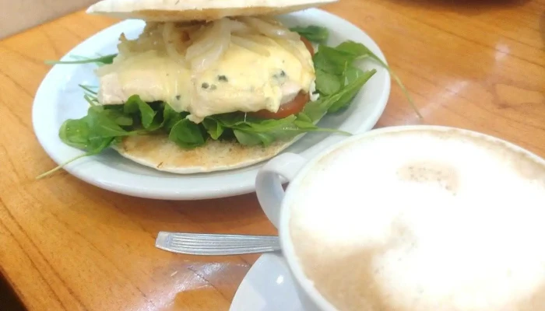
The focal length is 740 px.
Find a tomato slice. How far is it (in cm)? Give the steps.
Location: (289, 105)
Edges: (276, 118), (313, 48)
Size in pixels = √((313 − 276)² + (118 − 48)²) = 79 px
True size ≈ 5.7 cm
Distance from the camera = focal length × true size ÷ size in pixels = 740 × 5.7 ÷ 79 = 53.4 cm
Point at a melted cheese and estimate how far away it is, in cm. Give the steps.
Location: (213, 82)
Edges: (100, 85), (313, 75)
Size in pixels = √((313 − 100)² + (85 − 75)²) = 213 px
True size ≈ 15.0 cm
Distance from the camera = focal length × true size ÷ size in pixels = 740 × 15.0 ÷ 213 = 52.1 cm
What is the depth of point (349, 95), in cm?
53.3
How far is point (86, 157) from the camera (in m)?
0.495
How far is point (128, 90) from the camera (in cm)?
51.8
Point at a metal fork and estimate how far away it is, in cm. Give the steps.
Location: (216, 243)
Edges: (155, 242), (279, 245)
Size in pixels = √((279 − 155)² + (245 − 242)²) = 124 px
True size ≈ 7.2 cm
Distance from the camera = focal length × true size ÷ size in pixels = 740 × 7.2 ÷ 124 = 43.0 cm
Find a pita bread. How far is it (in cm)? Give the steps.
Location: (195, 157)
Edges: (113, 148), (297, 140)
Size in pixels = √((297 − 113)² + (148 − 140)²) = 184 px
True size ≈ 12.7 cm
Distance from the camera = focal length × true size ÷ size in pixels = 740 × 12.7 ÷ 184 = 51.1 cm
